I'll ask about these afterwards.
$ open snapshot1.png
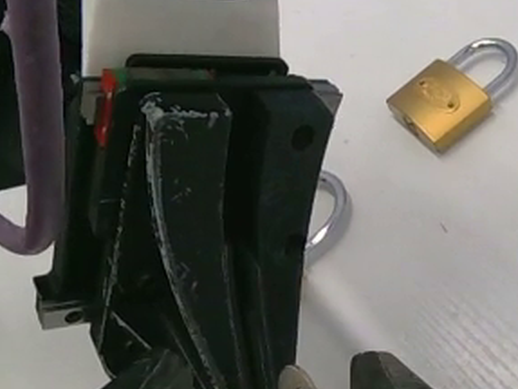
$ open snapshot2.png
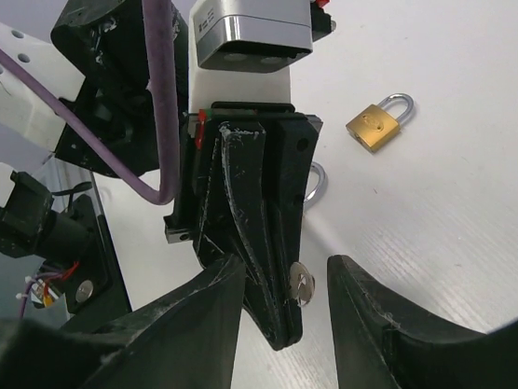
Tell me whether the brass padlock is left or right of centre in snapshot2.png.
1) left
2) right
2
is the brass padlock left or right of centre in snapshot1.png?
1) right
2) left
1
